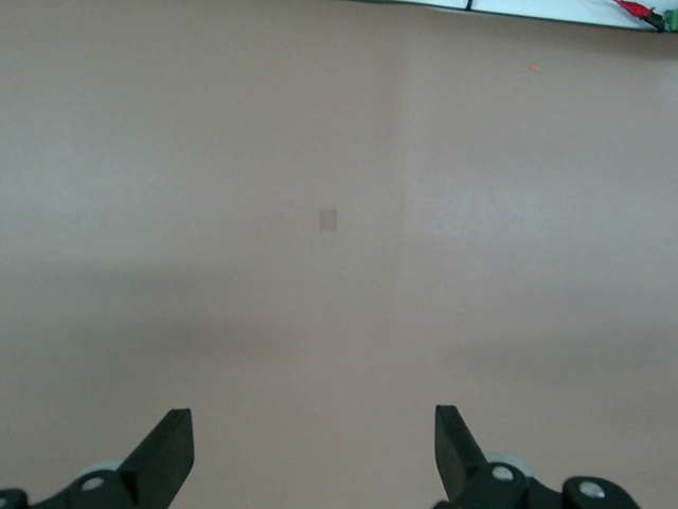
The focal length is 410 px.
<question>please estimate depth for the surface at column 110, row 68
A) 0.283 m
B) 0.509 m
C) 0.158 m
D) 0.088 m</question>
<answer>B)</answer>
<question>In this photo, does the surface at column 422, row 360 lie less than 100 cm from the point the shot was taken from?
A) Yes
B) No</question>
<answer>A)</answer>
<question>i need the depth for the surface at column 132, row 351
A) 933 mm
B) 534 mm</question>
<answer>B)</answer>
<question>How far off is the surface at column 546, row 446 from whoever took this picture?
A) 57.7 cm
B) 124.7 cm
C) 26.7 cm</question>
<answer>A)</answer>
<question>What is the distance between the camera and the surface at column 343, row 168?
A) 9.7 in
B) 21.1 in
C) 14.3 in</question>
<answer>B)</answer>
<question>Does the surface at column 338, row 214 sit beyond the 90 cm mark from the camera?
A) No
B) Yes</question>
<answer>A)</answer>
